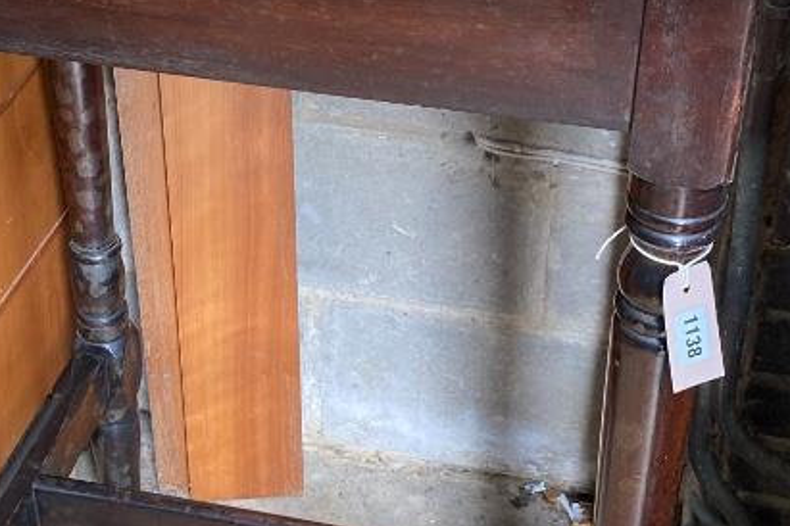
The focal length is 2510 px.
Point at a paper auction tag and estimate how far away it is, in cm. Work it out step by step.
Location: (691, 325)
Edge pixels: (687, 267), (694, 386)
Apparent size = sqrt((694 - 687)^2 + (386 - 267)^2) = 119 px
Physical size: about 5.9 cm
Distance from the camera = focal length * physical size / apparent size = 2510 * 5.9 / 119 = 124.4 cm
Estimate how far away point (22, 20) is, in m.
1.264
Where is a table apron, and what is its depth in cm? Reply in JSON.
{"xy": [222, 8], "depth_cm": 121.6}
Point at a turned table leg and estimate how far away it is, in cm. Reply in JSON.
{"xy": [644, 446], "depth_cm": 128.2}
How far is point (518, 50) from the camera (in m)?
1.174
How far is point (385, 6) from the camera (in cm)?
118.6
